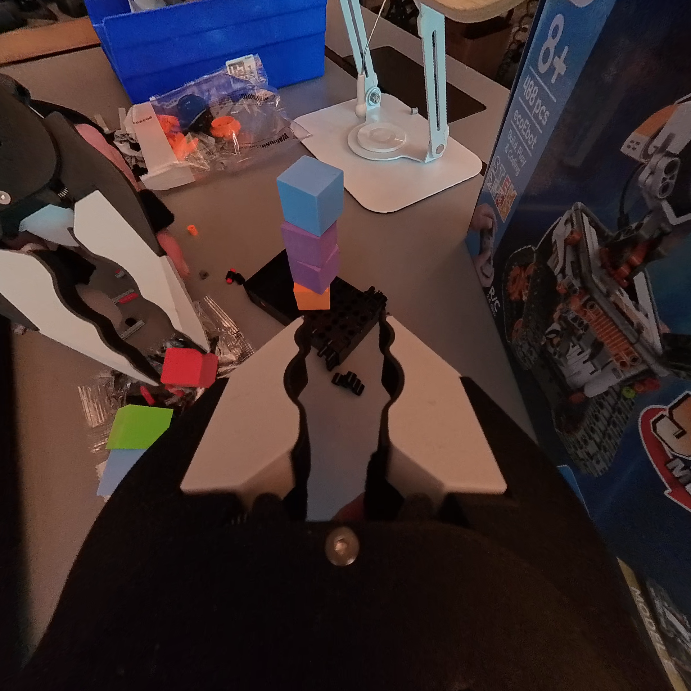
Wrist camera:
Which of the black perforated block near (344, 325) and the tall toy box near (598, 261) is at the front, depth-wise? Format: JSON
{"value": "tall toy box"}

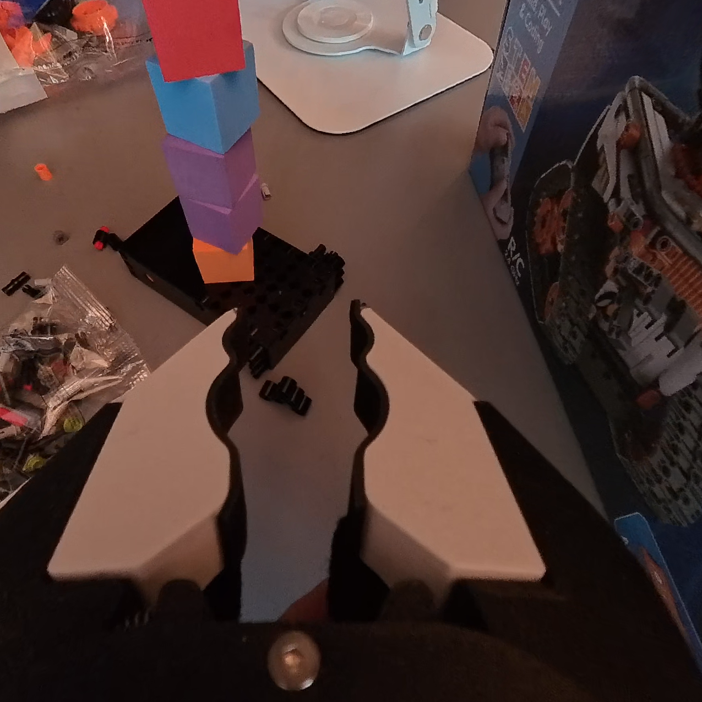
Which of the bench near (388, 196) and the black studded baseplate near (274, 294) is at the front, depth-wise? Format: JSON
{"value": "black studded baseplate"}

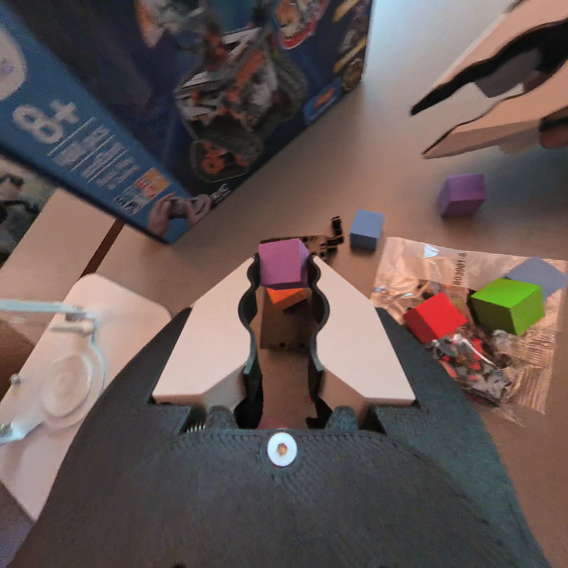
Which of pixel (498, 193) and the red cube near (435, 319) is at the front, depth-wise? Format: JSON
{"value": "red cube near (435, 319)"}

